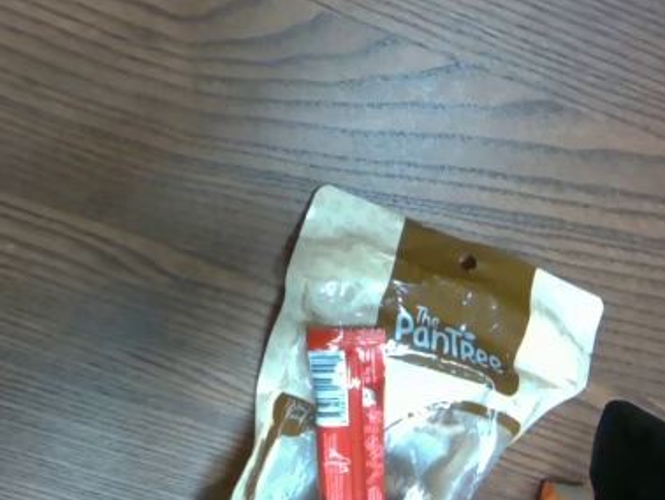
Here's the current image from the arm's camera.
how far do the fingers have to go forward to get to the snack bag @ (486, 323)
Measure in centimeters. Roughly is fine.
Answer:
14 centimeters.
Camera view: the snack bag @ (486, 323) left or right of the gripper?
Answer:
Right.
Is the red stick pack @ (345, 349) on the left or right of the gripper as seen in the photo?
Answer:
Right.
